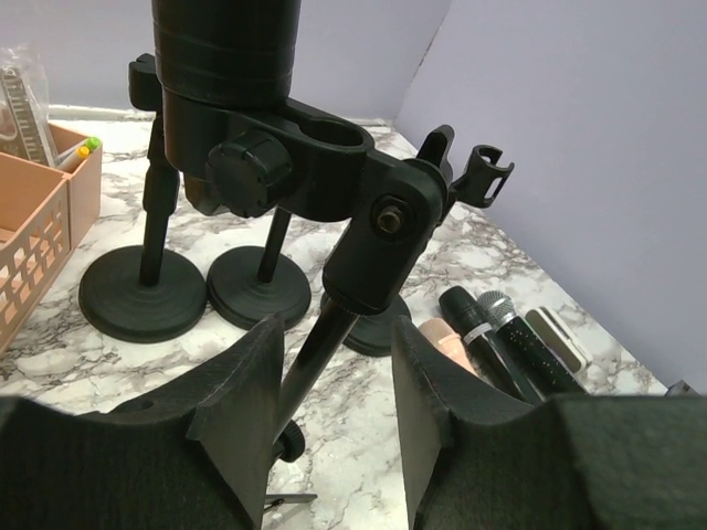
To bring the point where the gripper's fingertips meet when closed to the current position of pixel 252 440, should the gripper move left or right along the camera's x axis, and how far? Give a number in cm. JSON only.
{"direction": "left", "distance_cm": 2.0}

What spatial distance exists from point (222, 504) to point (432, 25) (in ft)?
3.096

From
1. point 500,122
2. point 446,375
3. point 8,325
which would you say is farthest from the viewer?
point 500,122

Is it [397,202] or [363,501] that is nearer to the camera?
[397,202]

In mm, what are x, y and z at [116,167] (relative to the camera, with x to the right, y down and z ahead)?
(-288, -124, 514)

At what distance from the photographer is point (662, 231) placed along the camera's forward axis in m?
0.658

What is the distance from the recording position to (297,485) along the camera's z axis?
1.139 ft

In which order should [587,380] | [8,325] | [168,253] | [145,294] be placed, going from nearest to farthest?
[8,325] → [145,294] → [168,253] → [587,380]

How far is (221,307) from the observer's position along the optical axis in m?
0.424

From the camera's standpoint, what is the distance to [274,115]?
10.4cm

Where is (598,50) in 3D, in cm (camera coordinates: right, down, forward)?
(37.8, -34.6, 67.2)

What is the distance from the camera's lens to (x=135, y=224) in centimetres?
46.4

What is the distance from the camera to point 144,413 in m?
0.068

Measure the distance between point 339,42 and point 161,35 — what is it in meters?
0.742

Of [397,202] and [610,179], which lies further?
[610,179]

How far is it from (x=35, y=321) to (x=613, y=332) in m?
0.802

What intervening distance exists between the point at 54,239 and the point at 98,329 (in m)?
0.085

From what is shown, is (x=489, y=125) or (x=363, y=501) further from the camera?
(x=489, y=125)

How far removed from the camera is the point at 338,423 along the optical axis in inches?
15.77

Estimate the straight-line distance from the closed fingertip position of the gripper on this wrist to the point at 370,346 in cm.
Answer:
32.3

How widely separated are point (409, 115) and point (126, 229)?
2.260ft

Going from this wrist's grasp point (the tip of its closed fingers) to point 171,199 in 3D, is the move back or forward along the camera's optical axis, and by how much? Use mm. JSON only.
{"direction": "forward", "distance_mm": 184}

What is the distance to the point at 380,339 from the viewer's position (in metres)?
0.473

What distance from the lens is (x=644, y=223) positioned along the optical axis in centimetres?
67.2

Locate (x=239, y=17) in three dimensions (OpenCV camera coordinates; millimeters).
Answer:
(-25, -53, 89)

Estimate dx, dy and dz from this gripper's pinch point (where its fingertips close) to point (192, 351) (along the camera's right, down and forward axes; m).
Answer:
(-0.142, 0.055, 0.241)
